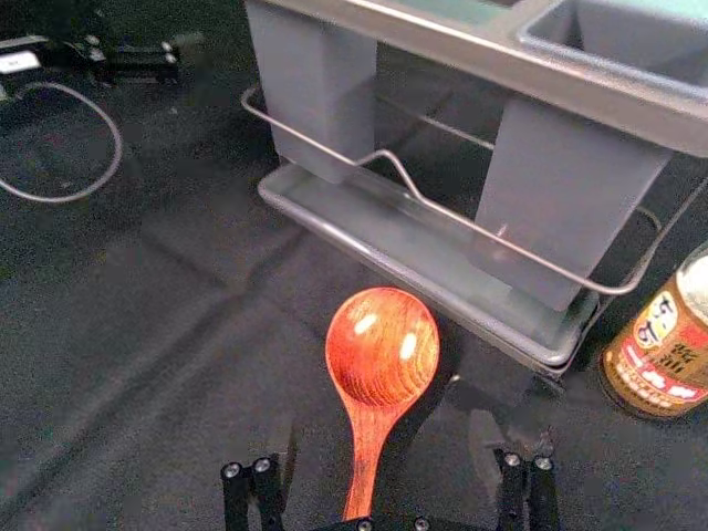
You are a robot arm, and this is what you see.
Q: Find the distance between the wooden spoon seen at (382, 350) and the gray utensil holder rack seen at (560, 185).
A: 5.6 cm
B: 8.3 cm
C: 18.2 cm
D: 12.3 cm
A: D
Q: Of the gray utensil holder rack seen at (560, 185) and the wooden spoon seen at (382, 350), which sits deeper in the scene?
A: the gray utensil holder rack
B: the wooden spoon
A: B
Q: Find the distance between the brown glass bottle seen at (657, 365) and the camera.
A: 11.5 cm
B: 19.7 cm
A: B
